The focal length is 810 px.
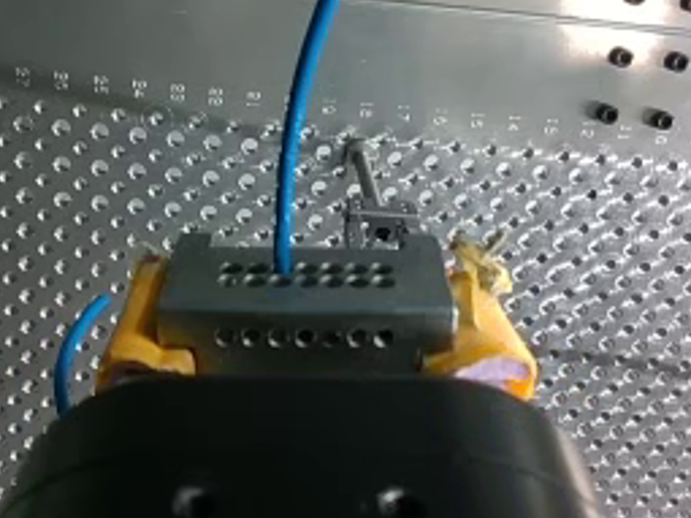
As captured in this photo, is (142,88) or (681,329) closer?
(142,88)

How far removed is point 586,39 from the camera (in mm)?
430

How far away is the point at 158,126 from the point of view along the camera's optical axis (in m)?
0.43

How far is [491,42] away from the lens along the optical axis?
0.43 m

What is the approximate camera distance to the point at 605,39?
43.1 centimetres

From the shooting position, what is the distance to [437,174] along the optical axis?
1.485 ft

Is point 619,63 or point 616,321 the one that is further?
point 616,321

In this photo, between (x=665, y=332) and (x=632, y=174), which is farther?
(x=665, y=332)

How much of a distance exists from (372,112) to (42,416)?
0.894ft

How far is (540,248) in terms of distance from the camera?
0.47 m

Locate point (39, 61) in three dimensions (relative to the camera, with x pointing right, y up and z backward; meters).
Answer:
(-0.159, 0.103, -0.418)

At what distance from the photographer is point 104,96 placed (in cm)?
42.6

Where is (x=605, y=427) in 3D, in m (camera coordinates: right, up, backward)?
(0.163, -0.105, -0.521)

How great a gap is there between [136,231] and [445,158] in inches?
6.98

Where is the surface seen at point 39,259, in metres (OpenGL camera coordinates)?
(-0.174, 0.000, -0.458)

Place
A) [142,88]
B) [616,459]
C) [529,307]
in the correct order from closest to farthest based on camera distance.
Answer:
1. [142,88]
2. [529,307]
3. [616,459]

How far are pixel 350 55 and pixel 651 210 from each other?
19.1cm

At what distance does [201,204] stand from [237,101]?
61 millimetres

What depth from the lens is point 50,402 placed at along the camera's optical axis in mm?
495

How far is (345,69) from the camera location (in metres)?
0.43

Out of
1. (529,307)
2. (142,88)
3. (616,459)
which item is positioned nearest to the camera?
(142,88)

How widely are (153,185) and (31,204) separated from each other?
6.9 centimetres

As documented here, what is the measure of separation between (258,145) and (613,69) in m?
0.19
